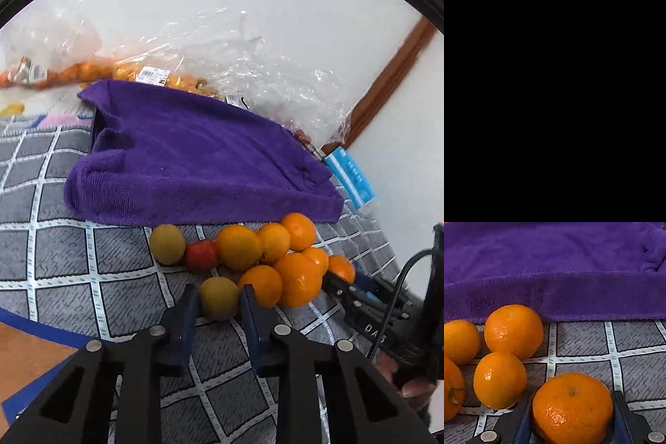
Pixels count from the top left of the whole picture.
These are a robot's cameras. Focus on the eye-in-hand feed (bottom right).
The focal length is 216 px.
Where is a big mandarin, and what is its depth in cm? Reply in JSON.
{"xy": [572, 411], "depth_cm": 9.1}
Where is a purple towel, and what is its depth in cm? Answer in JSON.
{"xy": [540, 260], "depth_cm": 21.9}
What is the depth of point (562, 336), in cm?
15.8
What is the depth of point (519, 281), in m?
0.145
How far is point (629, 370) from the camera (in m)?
0.135
